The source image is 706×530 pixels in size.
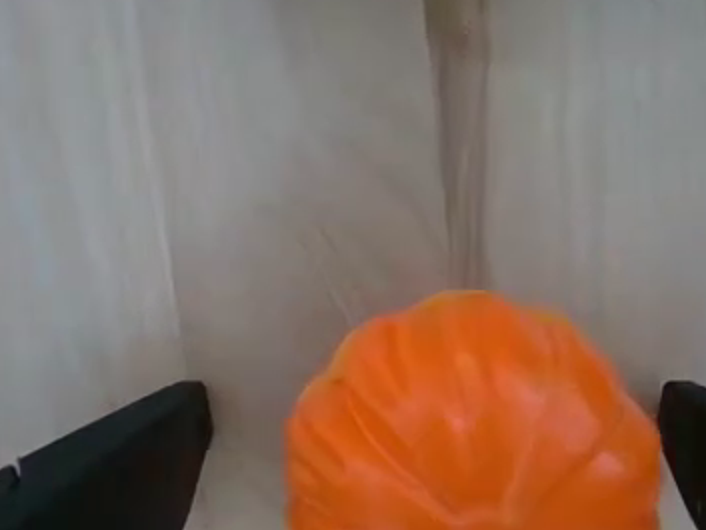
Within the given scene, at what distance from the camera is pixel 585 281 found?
10.7cm

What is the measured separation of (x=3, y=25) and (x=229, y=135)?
0.131 feet

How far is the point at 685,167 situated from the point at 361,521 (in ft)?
0.258

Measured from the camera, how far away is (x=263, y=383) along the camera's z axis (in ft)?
0.354

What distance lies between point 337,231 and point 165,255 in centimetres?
2.9

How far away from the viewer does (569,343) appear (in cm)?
8.1

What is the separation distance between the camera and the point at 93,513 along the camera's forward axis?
0.243 feet

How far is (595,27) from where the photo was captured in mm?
106

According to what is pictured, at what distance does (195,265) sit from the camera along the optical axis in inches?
4.24

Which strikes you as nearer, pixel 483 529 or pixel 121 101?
pixel 483 529

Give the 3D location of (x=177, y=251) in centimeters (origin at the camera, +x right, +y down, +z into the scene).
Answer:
(-2.9, -0.2, 10.8)

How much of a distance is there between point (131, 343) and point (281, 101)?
0.154ft

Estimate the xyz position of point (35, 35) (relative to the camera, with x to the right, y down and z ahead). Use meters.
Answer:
(-0.051, -0.037, 0.108)

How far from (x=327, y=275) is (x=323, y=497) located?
0.134 feet

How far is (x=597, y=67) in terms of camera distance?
0.106 meters

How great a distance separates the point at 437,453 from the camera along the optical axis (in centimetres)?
7.3

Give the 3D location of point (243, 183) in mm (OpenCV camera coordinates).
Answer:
(-18, -13, 108)

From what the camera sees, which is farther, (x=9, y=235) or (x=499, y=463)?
(x=9, y=235)

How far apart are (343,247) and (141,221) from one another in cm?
3.3

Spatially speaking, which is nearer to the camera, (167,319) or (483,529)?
(483,529)

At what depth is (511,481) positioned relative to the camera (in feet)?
0.239
